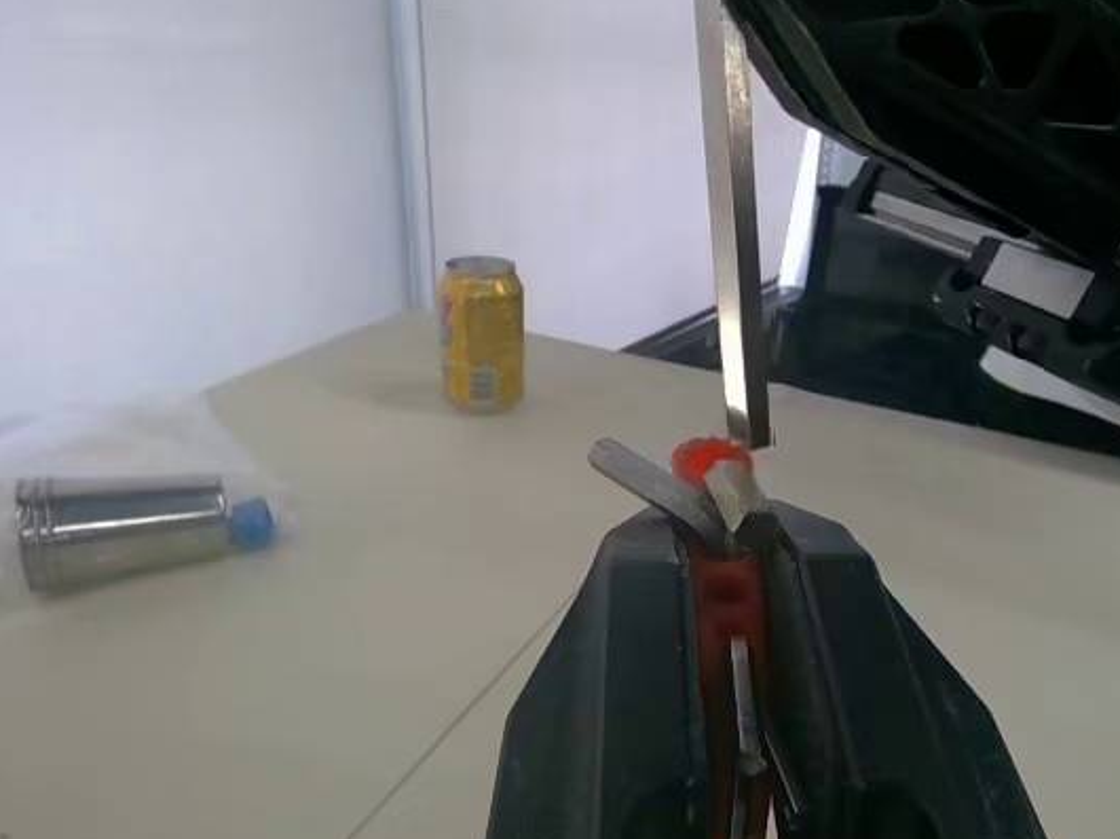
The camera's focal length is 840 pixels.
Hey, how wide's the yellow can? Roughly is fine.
0.06 meters
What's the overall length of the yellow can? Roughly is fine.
0.12 meters
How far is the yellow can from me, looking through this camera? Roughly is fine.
0.63 meters
